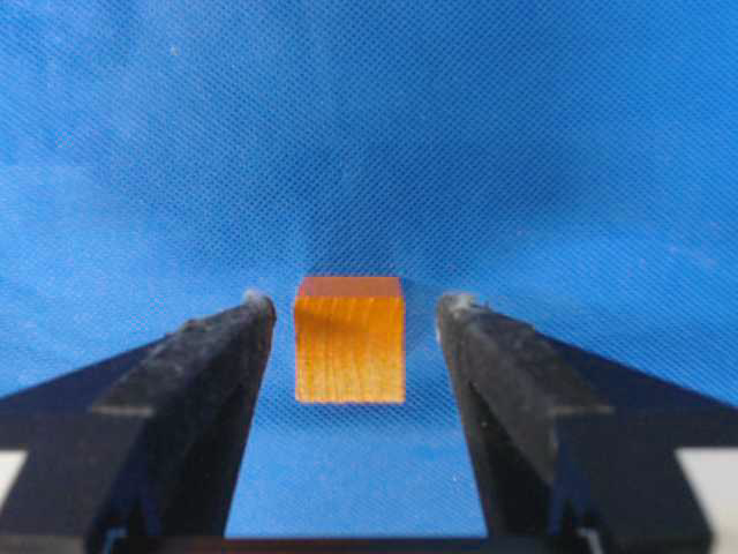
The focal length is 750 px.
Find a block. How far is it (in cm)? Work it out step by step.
Location: (349, 339)
Edge pixels: (295, 339), (405, 339)
Apparent size = 405 - 295 = 110 px
Physical size ~ 2.4 cm
Depth = focal length * physical size / apparent size = 750 * 2.4 / 110 = 16.4 cm
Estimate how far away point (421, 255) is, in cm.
19.3
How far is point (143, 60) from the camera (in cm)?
18.3
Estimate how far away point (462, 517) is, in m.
0.208
